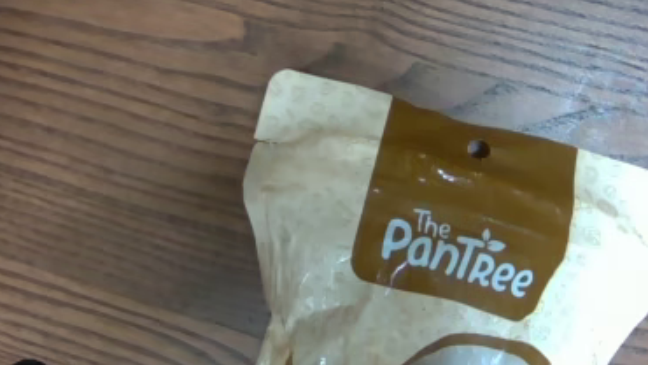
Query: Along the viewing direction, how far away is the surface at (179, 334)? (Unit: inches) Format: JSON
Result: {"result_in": 9.3}
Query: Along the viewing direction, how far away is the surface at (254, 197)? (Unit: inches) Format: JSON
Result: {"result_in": 7.8}
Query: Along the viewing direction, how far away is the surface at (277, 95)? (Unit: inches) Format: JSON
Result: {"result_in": 8.0}
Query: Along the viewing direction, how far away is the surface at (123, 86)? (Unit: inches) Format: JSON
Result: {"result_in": 9.1}
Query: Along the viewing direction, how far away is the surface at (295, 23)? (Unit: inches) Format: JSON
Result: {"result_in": 8.6}
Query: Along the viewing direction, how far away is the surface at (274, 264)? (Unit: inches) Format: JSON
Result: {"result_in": 7.6}
